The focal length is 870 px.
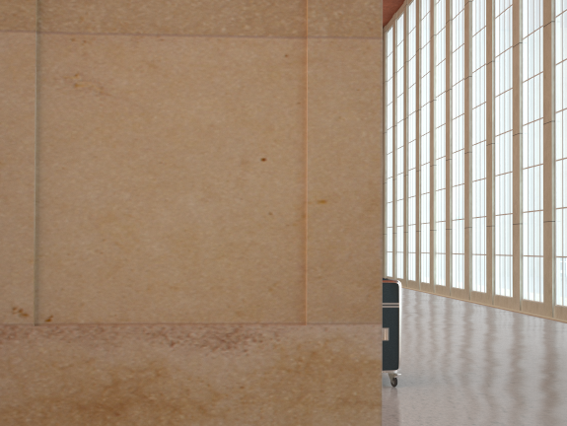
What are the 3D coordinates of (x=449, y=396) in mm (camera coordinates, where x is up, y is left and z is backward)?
(-2475, -2227, -11716)

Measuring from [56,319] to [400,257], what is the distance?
50.4 m

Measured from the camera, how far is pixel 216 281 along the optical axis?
20.5 ft

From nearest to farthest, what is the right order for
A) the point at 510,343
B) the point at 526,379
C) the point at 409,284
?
the point at 526,379 → the point at 510,343 → the point at 409,284

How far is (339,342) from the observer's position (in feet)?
20.5

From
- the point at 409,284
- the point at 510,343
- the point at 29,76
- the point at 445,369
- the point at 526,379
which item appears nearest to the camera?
the point at 29,76

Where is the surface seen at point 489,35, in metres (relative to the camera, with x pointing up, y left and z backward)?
(7.59, -8.84, -37.77)

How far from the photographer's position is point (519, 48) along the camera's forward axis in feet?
112

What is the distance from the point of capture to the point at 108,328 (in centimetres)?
613

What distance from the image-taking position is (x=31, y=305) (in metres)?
6.09

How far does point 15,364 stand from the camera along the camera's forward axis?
6.07 m

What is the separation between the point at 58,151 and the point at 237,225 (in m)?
1.37

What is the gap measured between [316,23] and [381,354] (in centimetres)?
244

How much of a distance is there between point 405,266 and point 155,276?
48189mm

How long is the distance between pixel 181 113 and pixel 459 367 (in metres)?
9.72

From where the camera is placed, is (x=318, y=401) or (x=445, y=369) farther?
(x=445, y=369)

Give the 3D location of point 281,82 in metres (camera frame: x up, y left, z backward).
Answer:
(0.94, 0.02, -6.33)

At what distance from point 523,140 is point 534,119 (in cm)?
136

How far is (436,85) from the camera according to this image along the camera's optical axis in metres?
47.2

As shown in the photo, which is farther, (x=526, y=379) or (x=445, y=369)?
(x=445, y=369)

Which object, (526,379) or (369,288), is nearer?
(369,288)

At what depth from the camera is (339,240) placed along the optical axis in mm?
6289

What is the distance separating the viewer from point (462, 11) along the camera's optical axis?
42248 mm
